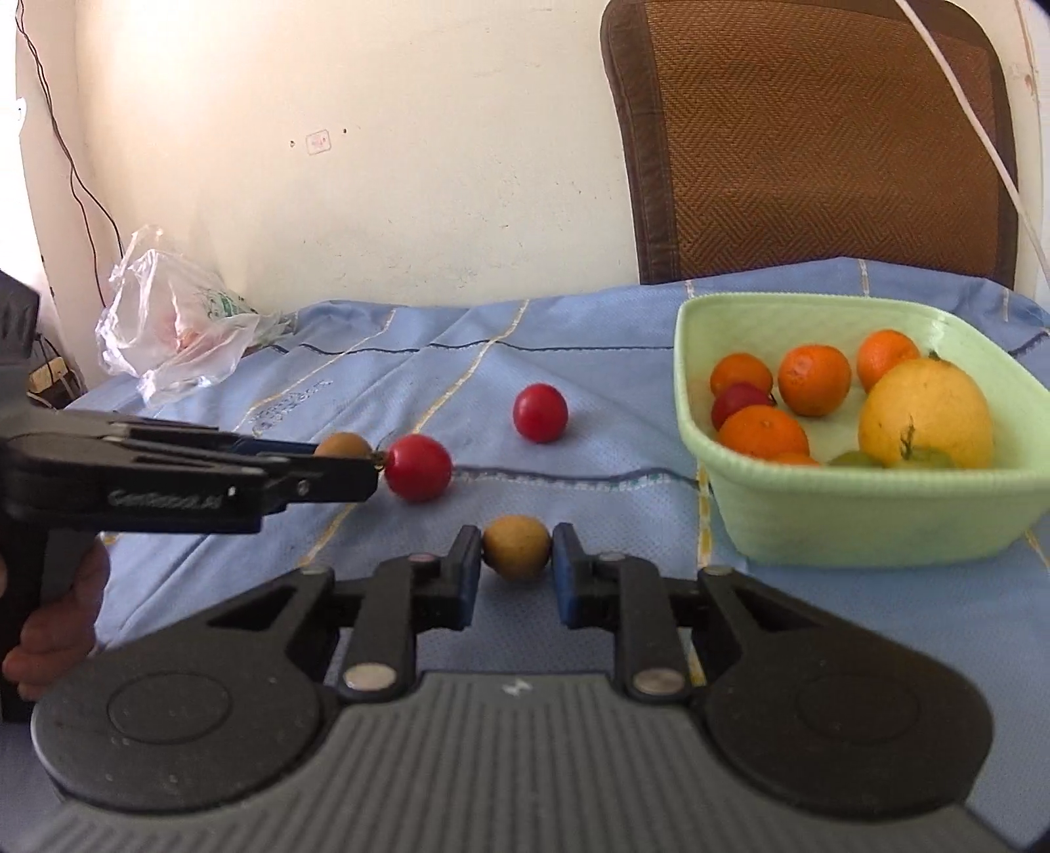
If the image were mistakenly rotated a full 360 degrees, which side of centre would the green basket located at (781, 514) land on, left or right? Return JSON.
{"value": "right"}
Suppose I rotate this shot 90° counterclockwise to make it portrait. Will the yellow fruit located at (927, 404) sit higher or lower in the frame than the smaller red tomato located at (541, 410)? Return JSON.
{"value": "higher"}
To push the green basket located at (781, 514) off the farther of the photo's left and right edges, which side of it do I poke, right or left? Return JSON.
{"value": "right"}
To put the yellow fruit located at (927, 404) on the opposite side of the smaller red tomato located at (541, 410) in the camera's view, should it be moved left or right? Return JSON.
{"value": "left"}
